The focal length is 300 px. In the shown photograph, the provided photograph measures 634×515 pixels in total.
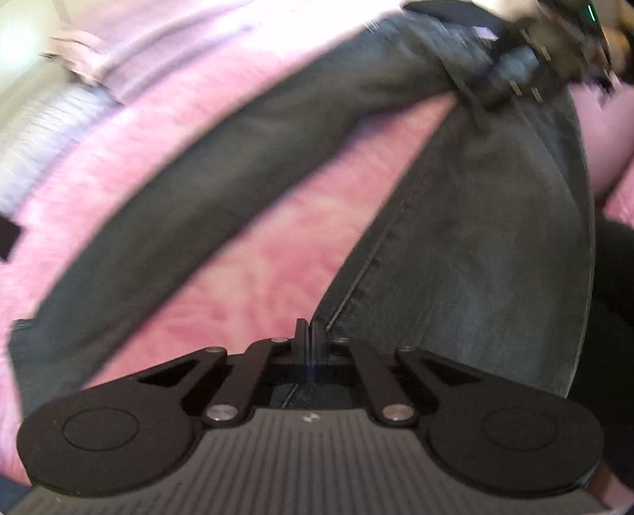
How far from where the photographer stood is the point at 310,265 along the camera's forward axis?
204 millimetres

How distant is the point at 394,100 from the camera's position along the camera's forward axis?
0.974 ft

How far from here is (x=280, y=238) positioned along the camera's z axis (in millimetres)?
222

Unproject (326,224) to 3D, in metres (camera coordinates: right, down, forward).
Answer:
(0.007, -0.025, 0.224)

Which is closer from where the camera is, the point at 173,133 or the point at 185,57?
the point at 173,133

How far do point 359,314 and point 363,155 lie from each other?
0.514 feet

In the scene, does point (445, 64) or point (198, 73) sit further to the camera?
point (198, 73)

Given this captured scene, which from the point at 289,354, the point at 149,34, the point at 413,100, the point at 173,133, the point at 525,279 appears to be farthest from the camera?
the point at 149,34

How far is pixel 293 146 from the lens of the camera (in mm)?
280

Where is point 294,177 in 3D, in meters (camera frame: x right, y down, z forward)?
(-0.020, -0.070, 0.256)

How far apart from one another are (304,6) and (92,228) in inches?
38.94

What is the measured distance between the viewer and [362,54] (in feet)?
1.34

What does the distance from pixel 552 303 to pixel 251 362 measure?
187mm

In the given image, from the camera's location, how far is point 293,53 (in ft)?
1.62

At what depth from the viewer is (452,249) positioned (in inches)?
7.31

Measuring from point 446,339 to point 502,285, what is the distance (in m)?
0.05

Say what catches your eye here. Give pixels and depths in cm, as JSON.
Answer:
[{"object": "pink fluffy blanket", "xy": [276, 246], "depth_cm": 21.9}]

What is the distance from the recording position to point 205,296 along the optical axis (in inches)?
8.04
